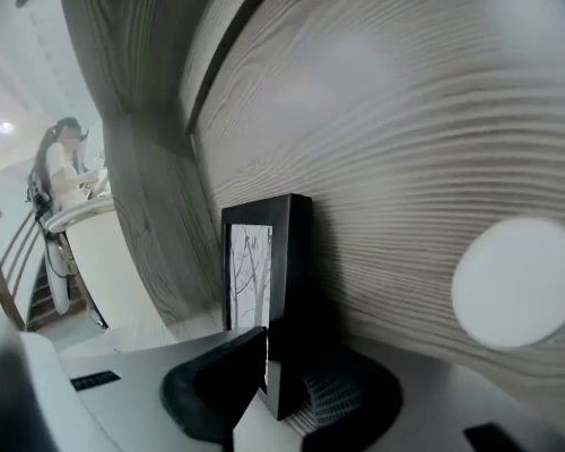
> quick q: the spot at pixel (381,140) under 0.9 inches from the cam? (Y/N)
N.
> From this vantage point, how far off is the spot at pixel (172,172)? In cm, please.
23.1 centimeters.
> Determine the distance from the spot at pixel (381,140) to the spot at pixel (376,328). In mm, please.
80 millimeters.
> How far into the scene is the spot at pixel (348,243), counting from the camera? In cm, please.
7.1 centimeters.
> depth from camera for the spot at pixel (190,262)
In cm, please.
24.7 centimeters.
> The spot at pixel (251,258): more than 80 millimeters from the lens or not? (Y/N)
Y.
